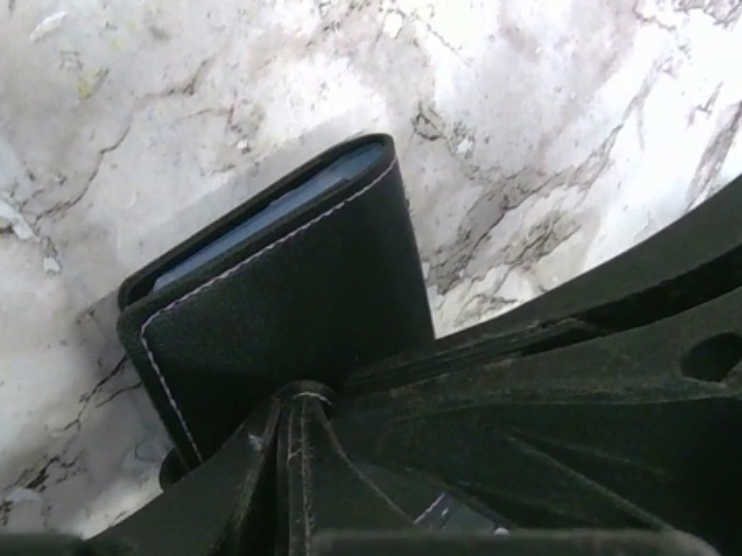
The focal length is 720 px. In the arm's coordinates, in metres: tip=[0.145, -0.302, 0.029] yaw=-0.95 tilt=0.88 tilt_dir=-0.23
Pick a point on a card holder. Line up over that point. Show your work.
Card holder: pixel (283, 300)
Going straight down, the gripper lands at: (220, 382)
Gap right in the picture ~ 0.005 m
Gap up in the picture ~ 0.022 m
Picture right, in the arm's axes = (cos(yaw), sin(yaw)) = (cos(-0.95), sin(-0.95)) = (0.582, -0.813)
Picture up, in the arm's axes = (-sin(yaw), cos(yaw)) = (0.813, 0.582)
Move = gap right * picture right + gap up * picture up = 0.005 * (0.582, -0.813) + 0.022 * (0.813, 0.582) = (0.021, 0.009) m
New position = tip + move = (0.145, -0.302) + (0.021, 0.009) = (0.166, -0.293) m
Distance to move = sqrt(0.021**2 + 0.009**2) = 0.023 m
Lined up before the move (within 0.02 m)? 0.023 >= 0.02, so no
